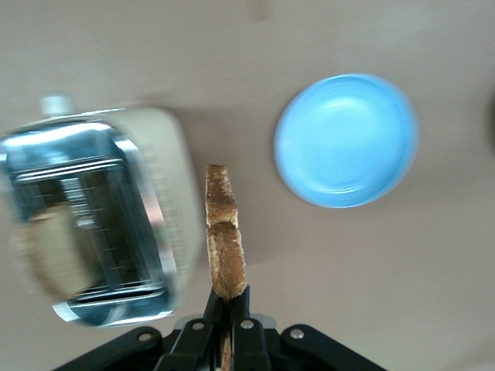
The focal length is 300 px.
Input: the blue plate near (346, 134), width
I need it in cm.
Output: 22.4 centimetres
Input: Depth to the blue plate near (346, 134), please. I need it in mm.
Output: 453 millimetres
